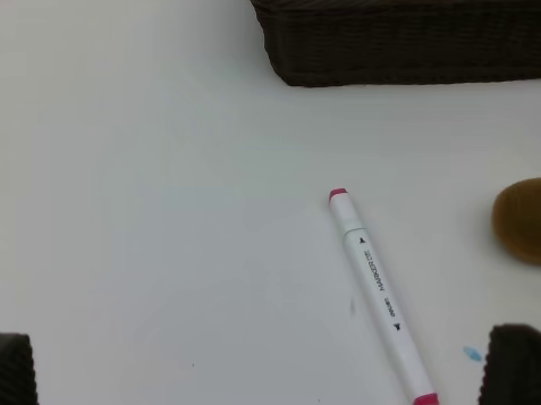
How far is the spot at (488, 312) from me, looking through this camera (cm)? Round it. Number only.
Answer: 42
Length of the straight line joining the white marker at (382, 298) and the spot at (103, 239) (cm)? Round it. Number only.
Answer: 18
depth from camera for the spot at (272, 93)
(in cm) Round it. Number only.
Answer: 55
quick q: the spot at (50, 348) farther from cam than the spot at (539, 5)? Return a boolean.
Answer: false
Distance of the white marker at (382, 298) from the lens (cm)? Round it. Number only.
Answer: 41
